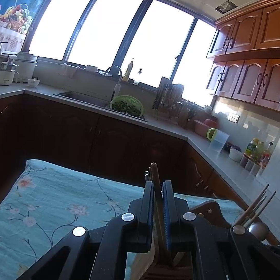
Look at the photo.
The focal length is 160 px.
Q1. whats closer to the camera the blue floral tablecloth seen at (x=52, y=209) or the wooden utensil holder seen at (x=163, y=276)
A1. The wooden utensil holder

Q2. depth from camera for the surface at (x=100, y=181)
No need to be exact.
A2. 418 millimetres

Q3. Would you say the surface at (x=47, y=63) or the surface at (x=142, y=149) is farther from the camera?
A3. The surface at (x=47, y=63)

Q4. Order the surface at (x=206, y=76) and the surface at (x=80, y=135) by distance to the camera: which is closest?
A4. The surface at (x=80, y=135)

